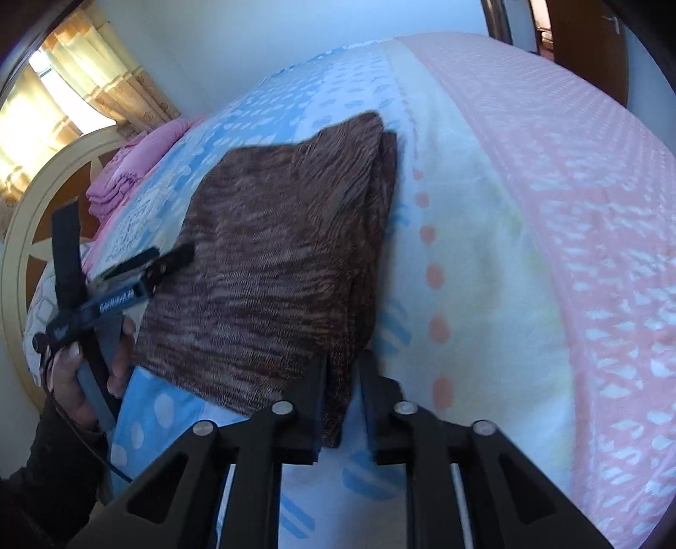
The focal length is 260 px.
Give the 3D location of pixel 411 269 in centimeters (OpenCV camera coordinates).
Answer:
(4.1, -1.2, 14.7)

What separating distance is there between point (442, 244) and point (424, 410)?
0.106m

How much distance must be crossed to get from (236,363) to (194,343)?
1.80 inches

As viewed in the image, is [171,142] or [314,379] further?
[171,142]

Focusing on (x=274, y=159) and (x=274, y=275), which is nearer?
(x=274, y=275)

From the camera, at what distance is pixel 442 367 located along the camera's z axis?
0.374 feet

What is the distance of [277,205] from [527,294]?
0.179 meters

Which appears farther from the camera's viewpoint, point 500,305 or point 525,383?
point 500,305

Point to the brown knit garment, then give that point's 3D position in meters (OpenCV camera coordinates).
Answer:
(275, 270), at (-0.040, -0.012, 0.155)

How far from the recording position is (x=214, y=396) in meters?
0.139

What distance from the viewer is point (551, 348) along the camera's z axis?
93 mm

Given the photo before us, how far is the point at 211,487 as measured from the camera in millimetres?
49

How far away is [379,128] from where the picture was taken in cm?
19.4

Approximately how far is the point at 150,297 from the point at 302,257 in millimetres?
128

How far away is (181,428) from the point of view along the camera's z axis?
14.6 centimetres

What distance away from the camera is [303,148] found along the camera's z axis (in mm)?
221

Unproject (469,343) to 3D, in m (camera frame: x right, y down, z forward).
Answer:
(0.063, 0.026, 0.114)

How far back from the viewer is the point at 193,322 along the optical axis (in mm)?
169
